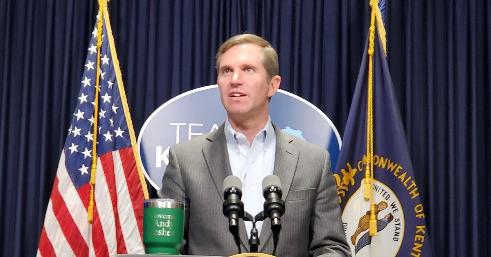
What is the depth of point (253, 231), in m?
3.33
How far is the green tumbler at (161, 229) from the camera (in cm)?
331.4
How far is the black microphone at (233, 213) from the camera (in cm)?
331.1
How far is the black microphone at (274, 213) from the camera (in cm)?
332.2
